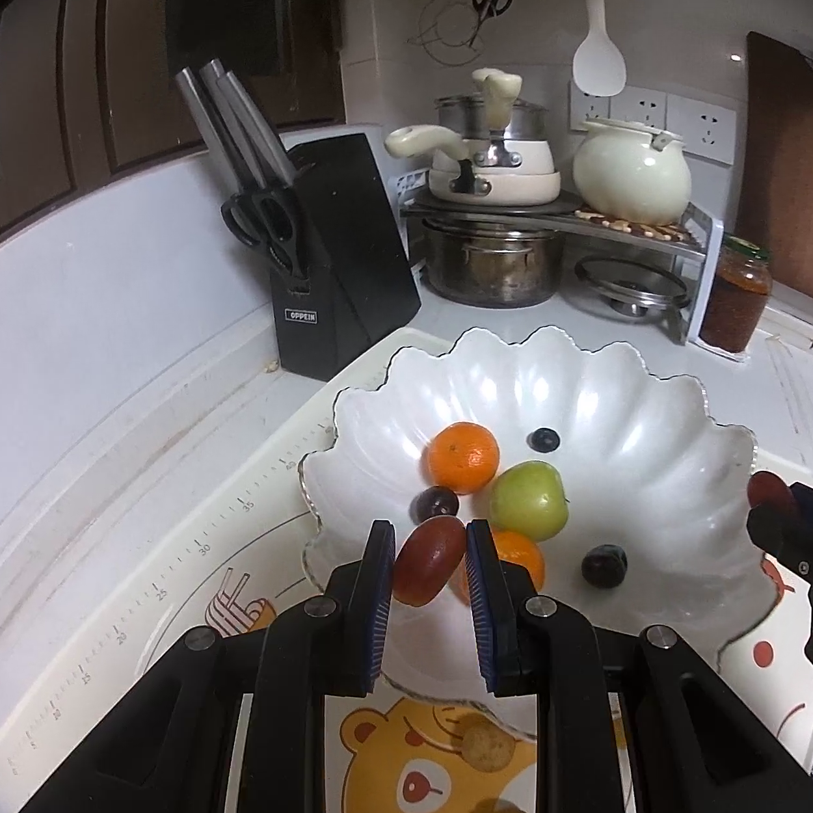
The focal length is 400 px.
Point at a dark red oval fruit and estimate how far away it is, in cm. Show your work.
Pixel: (432, 553)
Opposite edges: (404, 543), (450, 575)
Apparent size = sqrt((450 - 404)^2 + (575 - 543)^2) = 56 px
Actual size ≈ 1.7 cm
Depth = focal length * actual size / apparent size = 400 * 1.7 / 56 = 12.1 cm
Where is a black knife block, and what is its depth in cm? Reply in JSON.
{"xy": [359, 294], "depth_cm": 36.8}
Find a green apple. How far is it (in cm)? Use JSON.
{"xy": [529, 503], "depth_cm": 21.5}
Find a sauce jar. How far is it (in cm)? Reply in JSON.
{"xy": [743, 283], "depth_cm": 34.8}
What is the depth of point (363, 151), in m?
0.296
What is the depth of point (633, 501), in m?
0.255
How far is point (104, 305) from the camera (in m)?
0.244
